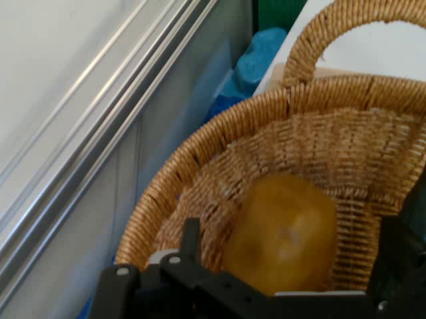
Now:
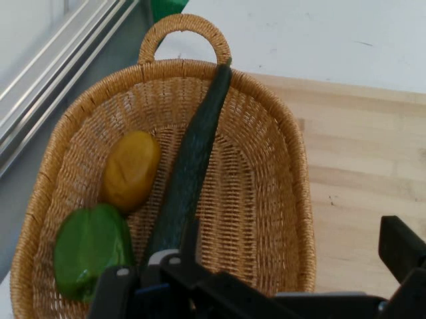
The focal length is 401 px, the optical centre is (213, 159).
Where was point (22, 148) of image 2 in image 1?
[79, 192]
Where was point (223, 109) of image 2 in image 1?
out of view
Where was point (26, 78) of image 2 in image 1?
[85, 84]
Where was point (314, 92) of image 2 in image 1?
out of view
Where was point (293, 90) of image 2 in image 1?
out of view
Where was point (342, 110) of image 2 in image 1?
out of view
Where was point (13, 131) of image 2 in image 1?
[65, 171]
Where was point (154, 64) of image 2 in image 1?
[312, 87]
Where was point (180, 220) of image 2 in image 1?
out of view
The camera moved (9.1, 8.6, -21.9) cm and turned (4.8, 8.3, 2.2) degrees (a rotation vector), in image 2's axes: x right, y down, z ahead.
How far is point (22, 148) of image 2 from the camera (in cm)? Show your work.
Match in image 1: (79, 192)
Lens distortion: small
With the camera's turn undone = (79, 192) rotated by (-4.8, -8.3, -2.2) degrees = (11, 236)
Shift in y = 236 - 148 = 88 px
Pixels from centre = 236 - 159 = 77 px
Depth = (focal length * move down - pixels from centre * move ahead) / shift = (401 * 8.6 - 77 * (-21.9)) / 88 = (3448.6 - (-1686.3)) / 88 = 5134.9 / 88 = 58.4 cm
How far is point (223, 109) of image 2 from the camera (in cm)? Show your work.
Match in image 1: out of view, so can't triangulate
Estimated depth ≈ 49.4 cm
